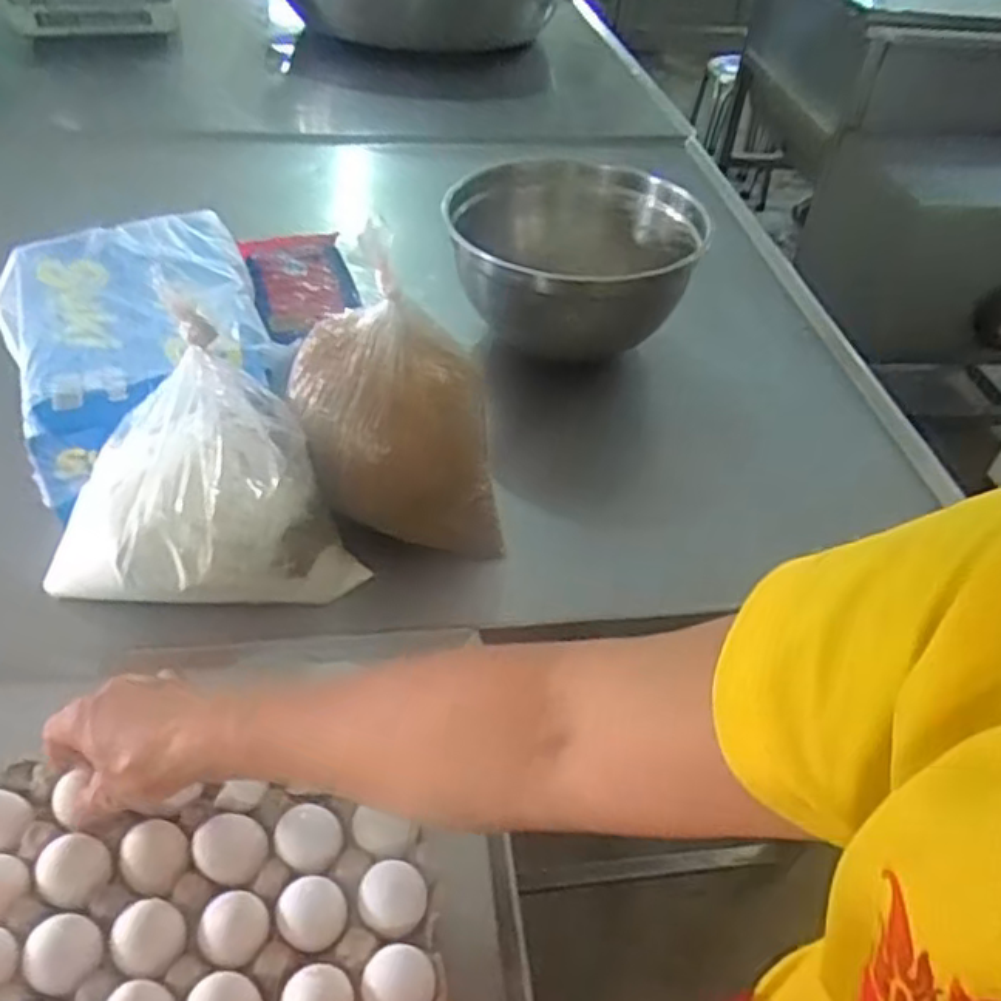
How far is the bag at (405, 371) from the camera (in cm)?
77.7
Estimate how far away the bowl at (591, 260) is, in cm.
106.3
